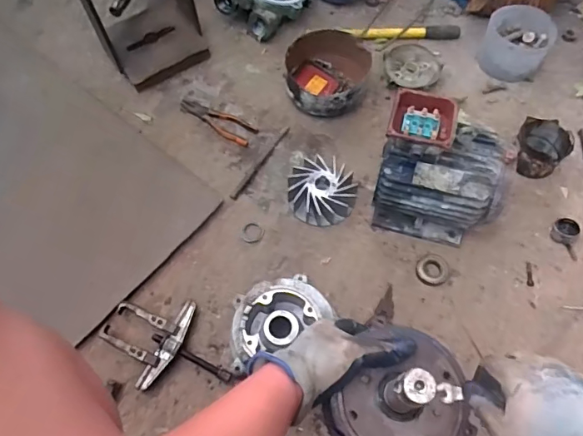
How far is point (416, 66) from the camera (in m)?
1.10
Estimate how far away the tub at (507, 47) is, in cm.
110.4
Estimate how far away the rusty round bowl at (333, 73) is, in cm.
106.8
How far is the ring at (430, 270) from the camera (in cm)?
88.9
